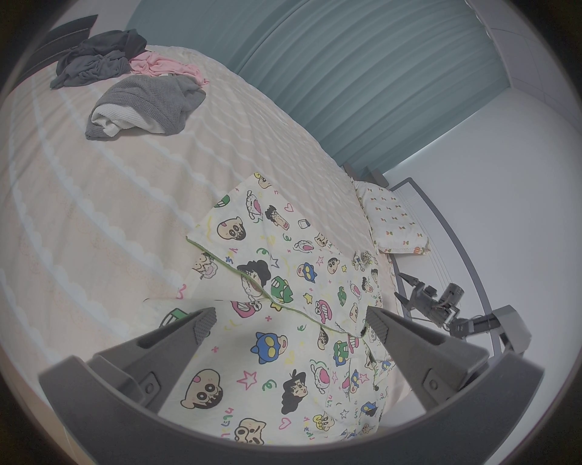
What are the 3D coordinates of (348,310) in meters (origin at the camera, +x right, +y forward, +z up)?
(0.138, 0.335, -0.185)

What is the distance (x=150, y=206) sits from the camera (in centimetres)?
15.8

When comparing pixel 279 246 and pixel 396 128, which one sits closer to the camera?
pixel 279 246

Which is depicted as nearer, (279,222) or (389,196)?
(279,222)

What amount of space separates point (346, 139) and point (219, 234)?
5.132ft

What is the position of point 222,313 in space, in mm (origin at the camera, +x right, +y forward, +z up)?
(-71, 147, -86)

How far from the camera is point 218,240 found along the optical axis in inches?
7.93

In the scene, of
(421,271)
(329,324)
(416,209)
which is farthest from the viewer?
(416,209)

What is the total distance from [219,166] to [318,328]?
13.72 inches

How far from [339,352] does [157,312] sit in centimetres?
31.2

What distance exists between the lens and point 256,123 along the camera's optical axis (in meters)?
0.504

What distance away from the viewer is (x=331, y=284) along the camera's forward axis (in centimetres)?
33.9

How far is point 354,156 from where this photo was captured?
4.762 ft

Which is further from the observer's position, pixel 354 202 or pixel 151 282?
pixel 354 202

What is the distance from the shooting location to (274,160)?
44.2 centimetres

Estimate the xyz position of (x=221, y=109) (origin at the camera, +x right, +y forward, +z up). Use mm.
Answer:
(-214, 387, 384)

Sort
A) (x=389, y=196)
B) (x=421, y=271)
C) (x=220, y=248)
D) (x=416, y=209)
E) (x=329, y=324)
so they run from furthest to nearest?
1. (x=389, y=196)
2. (x=416, y=209)
3. (x=421, y=271)
4. (x=329, y=324)
5. (x=220, y=248)

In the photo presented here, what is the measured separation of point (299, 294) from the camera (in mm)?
257

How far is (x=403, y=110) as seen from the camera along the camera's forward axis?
3.268ft

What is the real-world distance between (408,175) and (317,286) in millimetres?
1520

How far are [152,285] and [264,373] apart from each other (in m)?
0.164

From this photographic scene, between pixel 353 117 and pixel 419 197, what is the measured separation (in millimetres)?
887

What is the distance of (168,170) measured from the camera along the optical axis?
195mm
